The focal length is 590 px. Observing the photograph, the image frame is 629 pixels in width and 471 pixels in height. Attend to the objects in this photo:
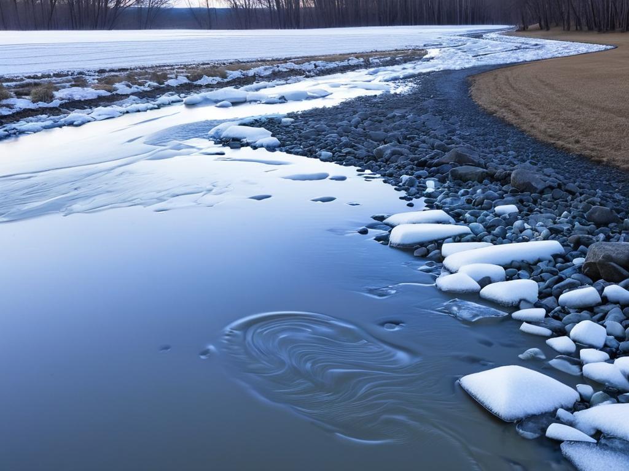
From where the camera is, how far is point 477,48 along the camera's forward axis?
3628 centimetres

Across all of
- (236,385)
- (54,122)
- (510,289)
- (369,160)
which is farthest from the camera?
(54,122)

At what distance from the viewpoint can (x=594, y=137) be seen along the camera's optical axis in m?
7.90

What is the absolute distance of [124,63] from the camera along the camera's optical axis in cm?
2447

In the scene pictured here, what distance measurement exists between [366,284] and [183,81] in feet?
52.6

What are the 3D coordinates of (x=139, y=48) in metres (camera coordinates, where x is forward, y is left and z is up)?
(32.72, 9.72, 10.40)

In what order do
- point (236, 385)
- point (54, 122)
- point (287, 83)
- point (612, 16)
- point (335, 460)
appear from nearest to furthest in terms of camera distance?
point (335, 460) → point (236, 385) → point (54, 122) → point (287, 83) → point (612, 16)

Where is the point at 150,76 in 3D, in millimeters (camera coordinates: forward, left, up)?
(18969, 5261, 5103)

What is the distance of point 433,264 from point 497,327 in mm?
1100

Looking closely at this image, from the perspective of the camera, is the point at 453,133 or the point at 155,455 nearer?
the point at 155,455

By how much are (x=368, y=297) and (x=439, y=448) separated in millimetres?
1623

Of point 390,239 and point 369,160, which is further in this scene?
point 369,160

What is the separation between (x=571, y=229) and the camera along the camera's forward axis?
16.6 feet

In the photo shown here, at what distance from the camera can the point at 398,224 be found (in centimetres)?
565

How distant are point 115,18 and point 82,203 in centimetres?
6625

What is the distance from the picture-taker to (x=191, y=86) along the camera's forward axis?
60.5 feet

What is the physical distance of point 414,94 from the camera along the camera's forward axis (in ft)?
48.7

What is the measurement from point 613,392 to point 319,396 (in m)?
1.52

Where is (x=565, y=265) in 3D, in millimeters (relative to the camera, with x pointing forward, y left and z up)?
(4367, -1857, -225)

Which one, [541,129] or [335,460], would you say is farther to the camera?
[541,129]

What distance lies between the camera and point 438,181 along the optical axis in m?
6.88

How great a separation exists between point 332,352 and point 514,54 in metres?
29.0

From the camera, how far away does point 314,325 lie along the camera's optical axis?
3.88 metres
